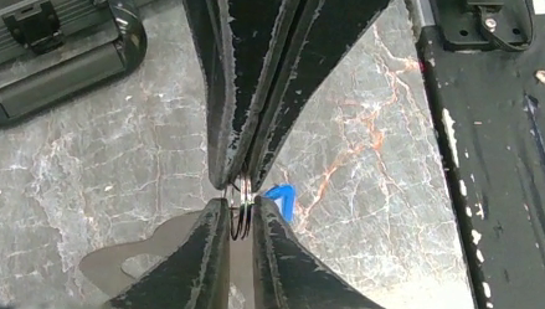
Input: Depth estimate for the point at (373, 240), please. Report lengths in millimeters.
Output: 341 mm
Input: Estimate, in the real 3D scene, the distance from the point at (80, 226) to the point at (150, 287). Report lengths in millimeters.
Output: 274 mm
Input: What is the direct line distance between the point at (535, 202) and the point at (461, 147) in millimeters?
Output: 58 mm
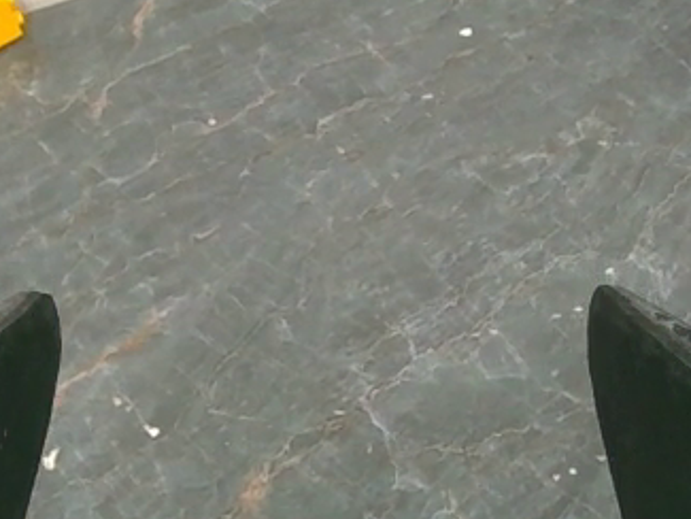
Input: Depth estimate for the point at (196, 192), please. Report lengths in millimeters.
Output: 494 mm
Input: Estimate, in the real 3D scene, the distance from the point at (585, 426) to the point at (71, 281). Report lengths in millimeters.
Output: 261 mm
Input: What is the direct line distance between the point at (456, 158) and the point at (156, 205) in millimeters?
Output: 162 mm
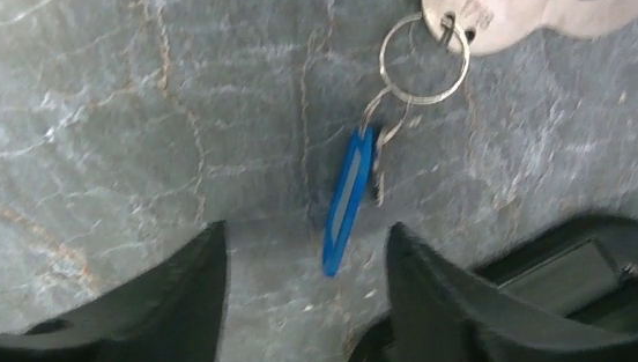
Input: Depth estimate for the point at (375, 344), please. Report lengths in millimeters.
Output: 192 mm
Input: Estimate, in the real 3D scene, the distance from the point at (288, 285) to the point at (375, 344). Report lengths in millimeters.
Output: 45 mm
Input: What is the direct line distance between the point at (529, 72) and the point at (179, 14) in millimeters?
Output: 100 mm
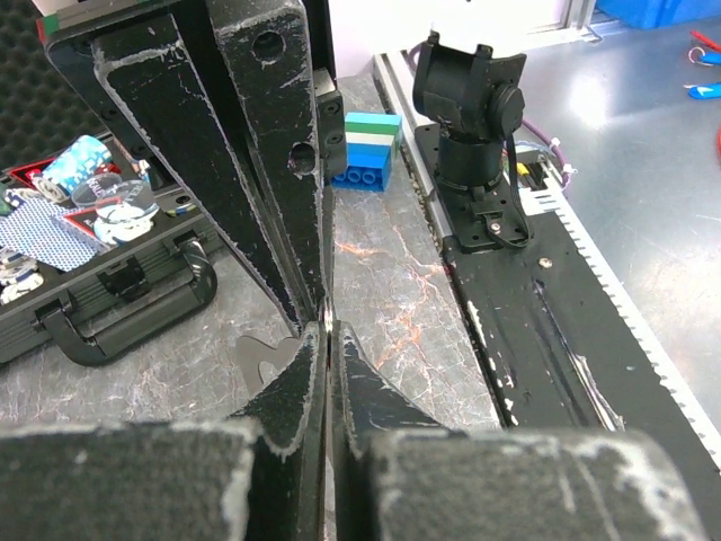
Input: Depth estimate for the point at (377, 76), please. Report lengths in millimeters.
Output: 677 mm
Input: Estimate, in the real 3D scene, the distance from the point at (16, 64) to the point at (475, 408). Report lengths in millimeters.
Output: 599 mm
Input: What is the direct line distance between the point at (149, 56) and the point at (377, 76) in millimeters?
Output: 616 mm
